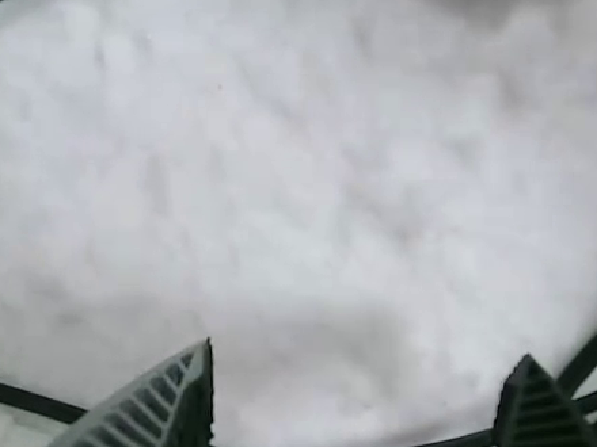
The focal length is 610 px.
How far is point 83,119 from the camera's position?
5.65 inches

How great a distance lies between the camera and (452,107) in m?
0.140

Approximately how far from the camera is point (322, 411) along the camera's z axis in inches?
5.88

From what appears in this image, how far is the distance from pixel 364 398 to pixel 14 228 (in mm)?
96

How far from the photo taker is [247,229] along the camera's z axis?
0.145 metres

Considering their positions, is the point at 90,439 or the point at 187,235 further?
the point at 187,235

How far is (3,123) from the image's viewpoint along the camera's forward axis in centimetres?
14.4

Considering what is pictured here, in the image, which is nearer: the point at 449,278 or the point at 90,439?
the point at 90,439

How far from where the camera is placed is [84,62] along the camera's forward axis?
142mm

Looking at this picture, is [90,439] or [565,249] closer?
[90,439]

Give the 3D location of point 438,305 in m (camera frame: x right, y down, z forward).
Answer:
(0.033, 0.019, 0.145)

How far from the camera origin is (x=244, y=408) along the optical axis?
150 mm

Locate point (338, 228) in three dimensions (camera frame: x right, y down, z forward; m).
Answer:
(0.009, 0.001, 0.144)

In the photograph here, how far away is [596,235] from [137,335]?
0.109 meters

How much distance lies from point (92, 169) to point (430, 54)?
82mm

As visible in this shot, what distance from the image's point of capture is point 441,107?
0.460 feet

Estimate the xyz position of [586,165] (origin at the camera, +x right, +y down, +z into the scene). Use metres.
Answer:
(0.063, -0.012, 0.141)

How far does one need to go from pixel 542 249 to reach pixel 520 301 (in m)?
0.013

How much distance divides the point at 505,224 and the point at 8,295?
121mm

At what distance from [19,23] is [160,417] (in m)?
0.099

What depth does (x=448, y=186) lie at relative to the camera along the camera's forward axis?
0.142 metres
